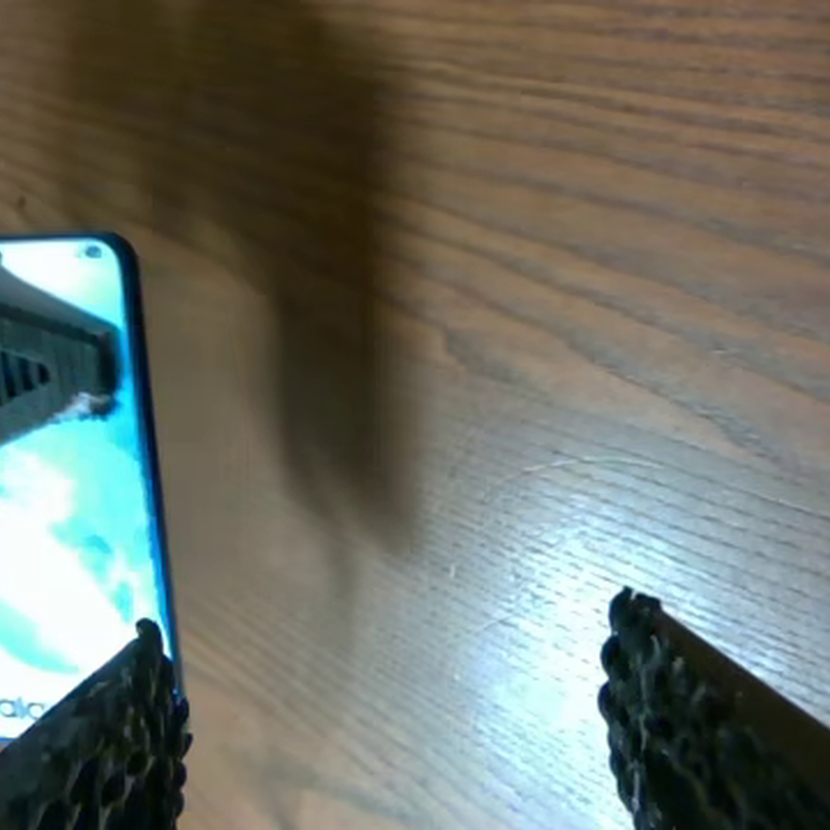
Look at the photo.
Left/right offset of the phone with respect to the end effector (meters)? Use signs: + is left.
+0.09
the depth at the phone (meters)?
0.22
